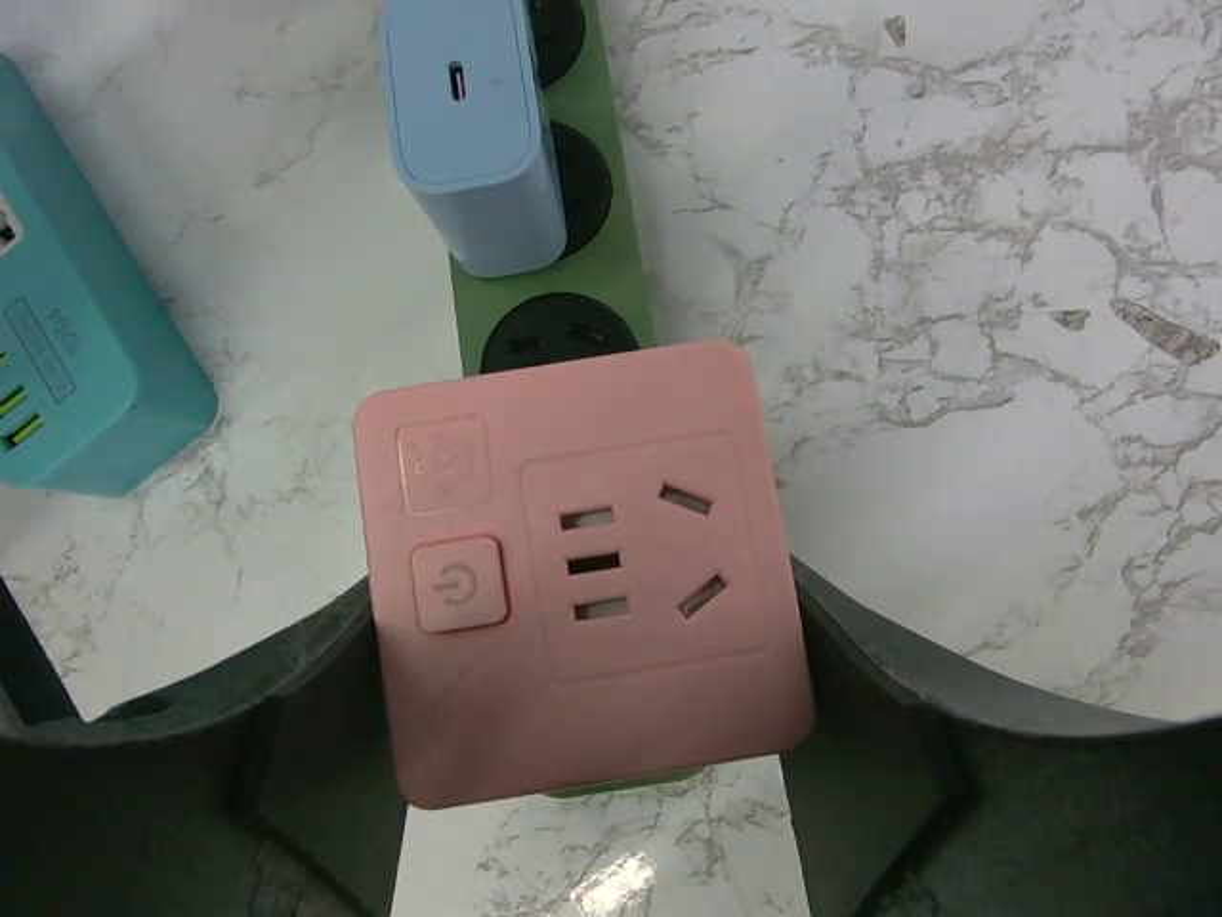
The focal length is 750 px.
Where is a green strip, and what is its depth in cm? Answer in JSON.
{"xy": [627, 239], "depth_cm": 17.7}
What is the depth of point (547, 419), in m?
0.103
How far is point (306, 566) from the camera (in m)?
0.213
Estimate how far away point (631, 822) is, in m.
0.191
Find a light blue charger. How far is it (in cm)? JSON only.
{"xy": [478, 134], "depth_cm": 13.2}
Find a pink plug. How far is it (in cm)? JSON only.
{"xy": [583, 583], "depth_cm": 10.2}
